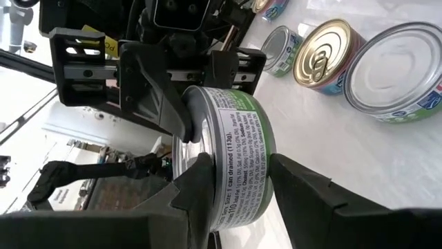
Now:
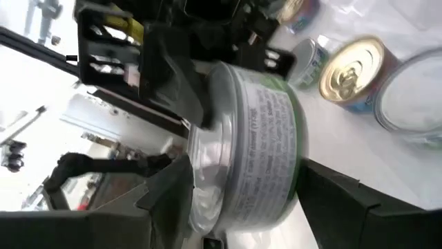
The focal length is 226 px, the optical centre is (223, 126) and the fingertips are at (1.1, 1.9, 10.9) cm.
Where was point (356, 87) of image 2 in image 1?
[326, 69]
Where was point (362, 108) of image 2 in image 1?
[334, 90]
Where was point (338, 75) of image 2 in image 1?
[310, 58]
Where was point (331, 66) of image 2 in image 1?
[303, 51]
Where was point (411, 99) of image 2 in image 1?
[377, 77]
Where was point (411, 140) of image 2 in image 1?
[379, 116]
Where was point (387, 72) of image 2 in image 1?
[354, 53]
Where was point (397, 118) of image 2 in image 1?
[365, 96]
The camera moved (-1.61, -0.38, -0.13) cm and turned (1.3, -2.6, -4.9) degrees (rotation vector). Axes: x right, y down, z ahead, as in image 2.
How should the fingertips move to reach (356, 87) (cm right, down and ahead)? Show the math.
Match in image 1: (326, 69)
Lens distortion: small
Corrected for the turn = (326, 69) rotated by (-1.3, 2.6, 4.9) degrees = (342, 83)
Parallax in x = 342 − 356 = -14 px
Pixels from centre = 342 − 223 = 119 px
Depth = (focal length × move right − pixels from centre × move ahead) ÷ parallax = (226 × (-1.61) − 119 × (-0.13)) ÷ (-14) = (-363.86 − (-15.47)) ÷ (-14) = -348.39 ÷ (-14) = 24.9 cm
Right of the camera = (x − centre x) × depth ÷ focal length = (356 − 223) × 24.9 ÷ 226 = 14.7 cm
Down from the camera = (y − centre y) × depth ÷ focal length = (87 − 126) × 24.9 ÷ 226 = -4.3 cm
Offset = (right, down, depth) − fingertips = (14.7, -4.3, 24.9) − (1.1, 1.9, 10.9) = (13.6, -6.2, 14.0) cm
Between the fingers? no
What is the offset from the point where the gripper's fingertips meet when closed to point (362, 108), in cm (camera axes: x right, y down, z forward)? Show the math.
Match in image 1: (334, 90)
Lens distortion: small, but the parallax is too slight for a reliable depth
Depth by eye ≈ 26.3 cm
Right of the camera ≈ 16.4 cm
Down from the camera ≈ -2.0 cm
Offset = (right, down, depth) − fingertips = (16.4, -2.0, 26.3) − (1.1, 1.9, 10.9) = (15.3, -3.9, 15.4) cm
Between the fingers? no
